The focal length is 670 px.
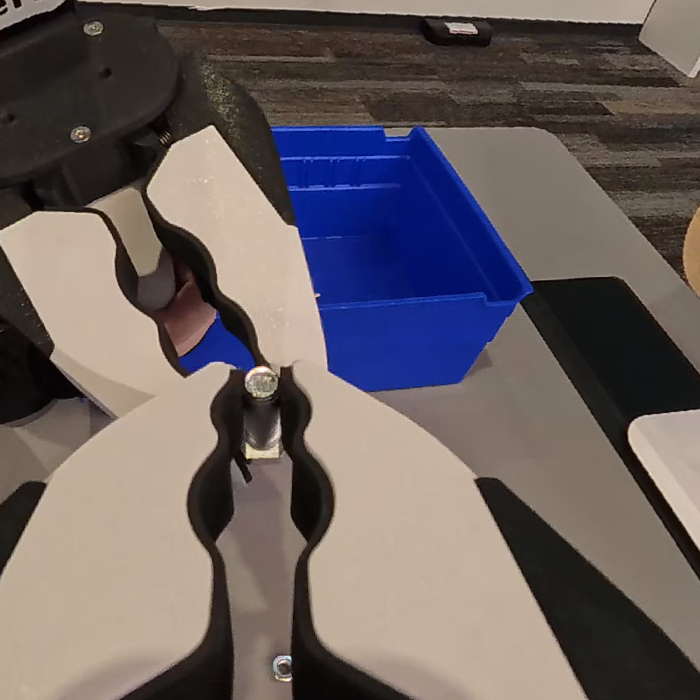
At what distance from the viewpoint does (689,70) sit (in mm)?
3259

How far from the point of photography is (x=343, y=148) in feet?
1.903

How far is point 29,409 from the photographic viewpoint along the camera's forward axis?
0.426 meters

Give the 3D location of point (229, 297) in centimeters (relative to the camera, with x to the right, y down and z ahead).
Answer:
(-3.1, -1.1, 16.2)

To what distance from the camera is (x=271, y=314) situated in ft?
0.526

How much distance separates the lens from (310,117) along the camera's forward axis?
238.1cm

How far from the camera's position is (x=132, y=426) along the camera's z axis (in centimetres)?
10.3

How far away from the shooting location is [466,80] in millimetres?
2811

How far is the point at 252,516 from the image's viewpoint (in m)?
0.412

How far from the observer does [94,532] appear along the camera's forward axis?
81 millimetres
